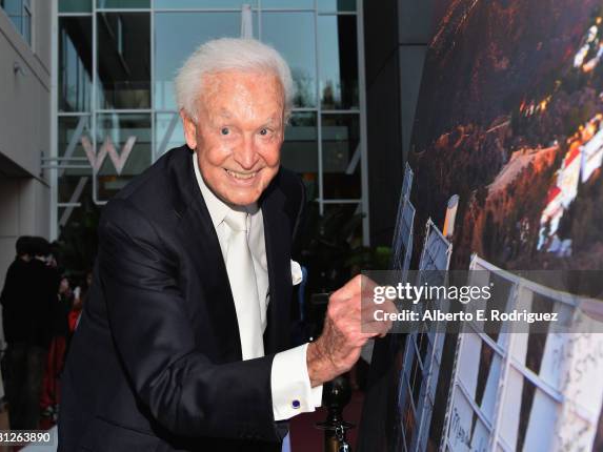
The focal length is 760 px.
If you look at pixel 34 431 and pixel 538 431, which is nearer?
pixel 538 431

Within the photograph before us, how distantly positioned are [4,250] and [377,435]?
13343mm

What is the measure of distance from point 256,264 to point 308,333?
1.54 feet

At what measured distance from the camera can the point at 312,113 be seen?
15804 mm

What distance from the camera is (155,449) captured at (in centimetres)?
168

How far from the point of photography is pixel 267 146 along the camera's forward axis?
1.65 m

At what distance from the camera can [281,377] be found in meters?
1.35

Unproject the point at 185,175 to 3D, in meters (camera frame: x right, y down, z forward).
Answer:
(-0.27, -0.12, 1.78)

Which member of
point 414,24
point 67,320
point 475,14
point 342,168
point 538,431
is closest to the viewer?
point 538,431

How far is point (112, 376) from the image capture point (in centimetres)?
176

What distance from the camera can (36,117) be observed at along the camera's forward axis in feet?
46.5

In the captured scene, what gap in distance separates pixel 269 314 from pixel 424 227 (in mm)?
526

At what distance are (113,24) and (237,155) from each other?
15.3 metres

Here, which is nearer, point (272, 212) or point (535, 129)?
point (535, 129)

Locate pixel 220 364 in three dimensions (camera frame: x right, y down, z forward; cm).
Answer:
(-16, 28, 151)

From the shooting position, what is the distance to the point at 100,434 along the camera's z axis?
5.62ft

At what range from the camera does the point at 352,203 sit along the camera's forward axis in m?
15.6

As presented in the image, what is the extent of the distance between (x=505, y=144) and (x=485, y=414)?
0.37 metres

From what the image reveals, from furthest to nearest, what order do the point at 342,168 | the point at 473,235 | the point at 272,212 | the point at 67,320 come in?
the point at 342,168, the point at 67,320, the point at 272,212, the point at 473,235

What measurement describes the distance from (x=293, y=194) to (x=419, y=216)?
60 centimetres

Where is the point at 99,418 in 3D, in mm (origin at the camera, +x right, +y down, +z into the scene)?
(-463, 443, 1735)

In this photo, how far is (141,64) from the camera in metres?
15.7

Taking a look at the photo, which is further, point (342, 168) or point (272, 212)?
point (342, 168)
